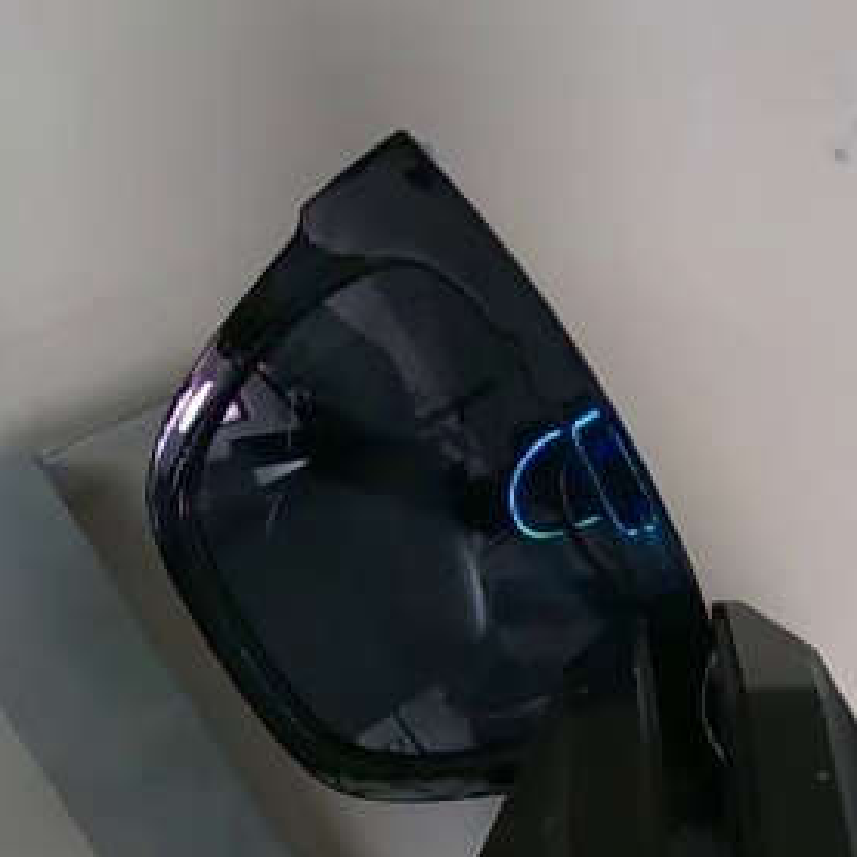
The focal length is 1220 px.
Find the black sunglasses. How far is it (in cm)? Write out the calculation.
Pixel: (406, 539)
Endpoints: (209, 641), (582, 361)
Apparent size = sqrt((582 - 209)**2 + (641 - 361)**2) = 466 px
Real size ~ 5.2 cm
Depth = focal length * real size / apparent size = 1220 * 5.2 / 466 = 13.6 cm
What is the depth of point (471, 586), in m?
0.134
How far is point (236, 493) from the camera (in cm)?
13.1
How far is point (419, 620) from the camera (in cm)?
13.5
